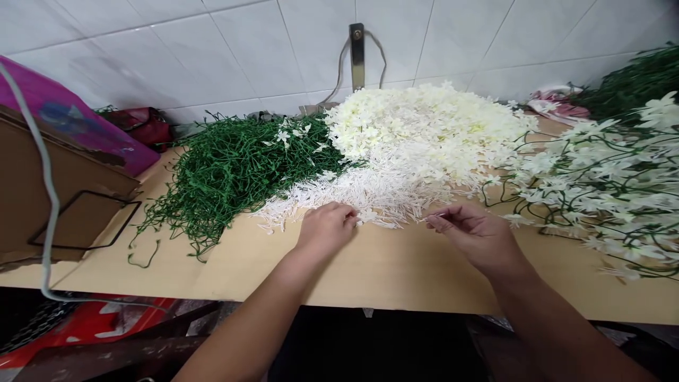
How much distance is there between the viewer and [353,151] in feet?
1.171

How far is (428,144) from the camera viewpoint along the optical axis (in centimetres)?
35.5

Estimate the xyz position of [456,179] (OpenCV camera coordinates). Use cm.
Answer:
(23.3, -3.6, 32.6)

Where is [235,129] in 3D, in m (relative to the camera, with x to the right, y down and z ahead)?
(-0.224, -0.183, 0.364)

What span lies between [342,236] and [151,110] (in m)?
0.808

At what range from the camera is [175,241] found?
1.165 feet

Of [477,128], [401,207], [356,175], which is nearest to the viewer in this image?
[401,207]

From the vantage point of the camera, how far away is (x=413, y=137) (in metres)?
0.361

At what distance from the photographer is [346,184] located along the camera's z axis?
337 mm

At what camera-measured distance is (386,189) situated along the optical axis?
1.014 feet

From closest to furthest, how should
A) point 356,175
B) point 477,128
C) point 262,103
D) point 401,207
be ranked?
point 401,207
point 356,175
point 477,128
point 262,103

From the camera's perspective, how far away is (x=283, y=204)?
0.340 m

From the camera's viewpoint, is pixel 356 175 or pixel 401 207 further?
pixel 356 175

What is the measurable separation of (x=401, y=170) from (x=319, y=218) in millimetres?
190

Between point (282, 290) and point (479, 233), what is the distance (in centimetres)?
22.9

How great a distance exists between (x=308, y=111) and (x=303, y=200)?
0.372m

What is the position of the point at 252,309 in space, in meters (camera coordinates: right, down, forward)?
(-0.090, 0.164, 0.176)

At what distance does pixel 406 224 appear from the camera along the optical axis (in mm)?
282

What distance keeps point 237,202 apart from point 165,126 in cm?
54.3

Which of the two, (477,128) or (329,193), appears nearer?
(329,193)

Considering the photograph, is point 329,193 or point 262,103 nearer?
point 329,193

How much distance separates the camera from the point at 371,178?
315 mm

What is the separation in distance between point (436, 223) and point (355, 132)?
27.9 centimetres
